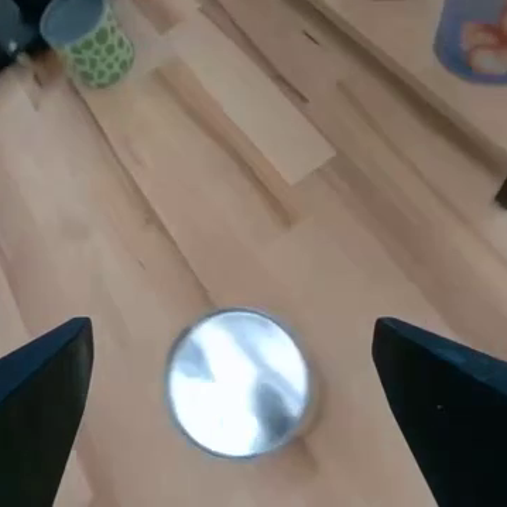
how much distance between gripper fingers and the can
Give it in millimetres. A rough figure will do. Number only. 106
